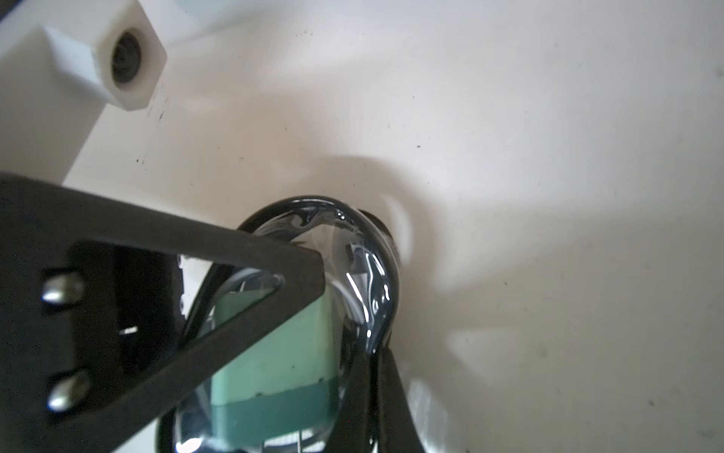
Q: Which sits further from the lens, the spot at (302, 94) or the spot at (480, 430)?
A: the spot at (302, 94)
Q: At what distance from the camera does the spot at (297, 85) appear (mm)?
A: 152 mm
Q: Checking: how far is the spot at (373, 33) from my camera right now (mm)?
A: 133 mm
Q: Give me the direct distance from the spot at (297, 85) to the spot at (302, 94). Answer in mm.
A: 8 mm
Q: How far back from the lens is the spot at (304, 136) (mm)?
A: 144 mm
